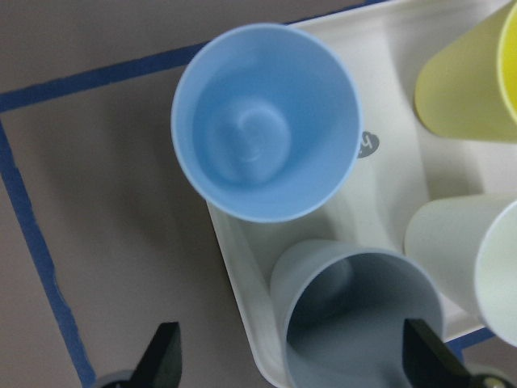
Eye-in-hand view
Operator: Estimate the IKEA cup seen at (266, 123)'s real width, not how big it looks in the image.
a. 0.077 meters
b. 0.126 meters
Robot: a
